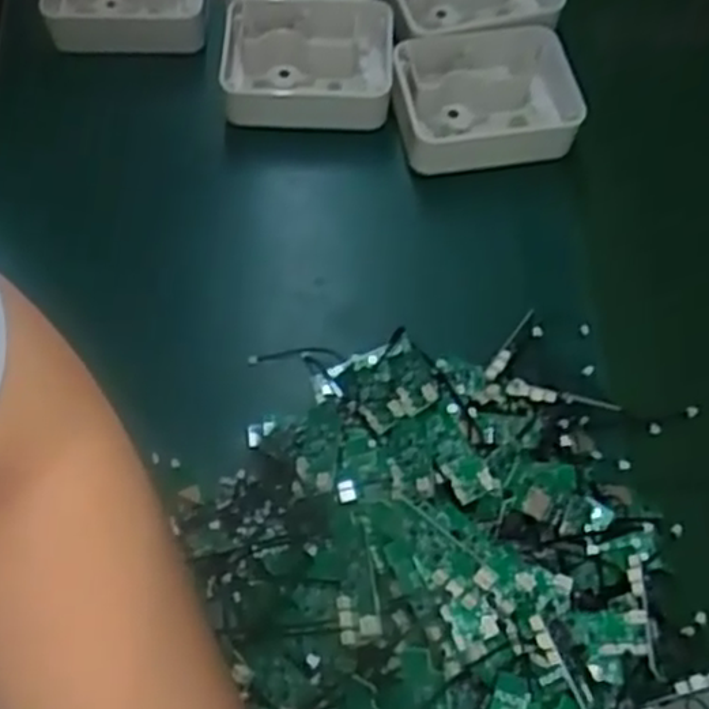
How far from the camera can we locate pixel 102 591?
0.31 meters

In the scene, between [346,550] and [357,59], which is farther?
[357,59]

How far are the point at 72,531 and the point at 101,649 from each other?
4.5 cm

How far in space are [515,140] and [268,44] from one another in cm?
19.6

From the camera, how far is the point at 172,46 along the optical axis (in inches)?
27.90

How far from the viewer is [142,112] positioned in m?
0.82

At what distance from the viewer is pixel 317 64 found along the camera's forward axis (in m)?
0.69

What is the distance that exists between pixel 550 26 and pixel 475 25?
5.5cm

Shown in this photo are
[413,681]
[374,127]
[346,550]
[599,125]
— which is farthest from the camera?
[599,125]

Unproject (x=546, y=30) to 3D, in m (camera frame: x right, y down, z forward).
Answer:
(0.140, -0.237, 0.680)

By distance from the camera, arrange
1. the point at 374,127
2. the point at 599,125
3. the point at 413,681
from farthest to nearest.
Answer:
the point at 599,125 → the point at 374,127 → the point at 413,681

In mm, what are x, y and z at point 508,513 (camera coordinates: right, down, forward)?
(84, 87, 508)

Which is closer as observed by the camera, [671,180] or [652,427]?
[652,427]

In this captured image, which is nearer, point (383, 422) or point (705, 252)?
point (383, 422)

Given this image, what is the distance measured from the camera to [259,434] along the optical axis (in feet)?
1.87

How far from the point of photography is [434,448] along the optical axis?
1.737 ft

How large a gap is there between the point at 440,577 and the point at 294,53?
41.6 centimetres

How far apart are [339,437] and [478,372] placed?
0.10m

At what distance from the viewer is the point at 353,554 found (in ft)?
1.57

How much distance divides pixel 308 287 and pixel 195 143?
0.937 ft

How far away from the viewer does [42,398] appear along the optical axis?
28.6cm

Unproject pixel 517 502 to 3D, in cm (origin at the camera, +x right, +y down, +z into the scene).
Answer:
(8.9, 8.1, 50.5)

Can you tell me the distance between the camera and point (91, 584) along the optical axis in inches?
12.05
